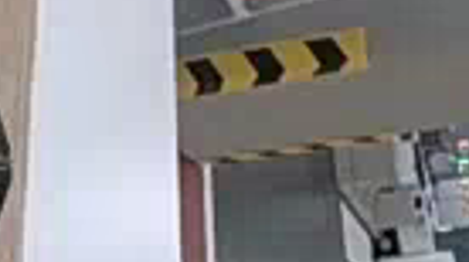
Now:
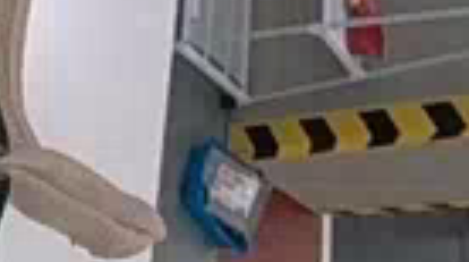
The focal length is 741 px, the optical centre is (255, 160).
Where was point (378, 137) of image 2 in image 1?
[263, 76]
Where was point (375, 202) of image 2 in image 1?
[255, 146]
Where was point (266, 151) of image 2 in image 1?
hidden
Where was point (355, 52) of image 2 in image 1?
out of view
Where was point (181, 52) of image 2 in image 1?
out of view
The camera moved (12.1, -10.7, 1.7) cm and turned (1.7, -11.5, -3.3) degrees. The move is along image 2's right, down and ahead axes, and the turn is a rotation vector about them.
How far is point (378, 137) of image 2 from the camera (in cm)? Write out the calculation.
In image 1: (263, 76)
Lens distortion: small
Without the rotation = (263, 76) rotated by (-1.7, 11.5, 3.3) degrees = (418, 102)
Parallax in x = 418 - 378 = 40 px
Pixels from centre = 418 - 255 = 163 px
Depth = (focal length * move right - pixels from centre * move ahead) / parallax = (741 * 12.1 - 163 * 1.7) / 40 = (8966.1 - 277.1) / 40 = 8689 / 40 = 217.2 cm
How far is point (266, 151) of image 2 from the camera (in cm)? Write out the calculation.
In image 1: hidden, so can't triangulate
Estimated depth ≈ 230.9 cm
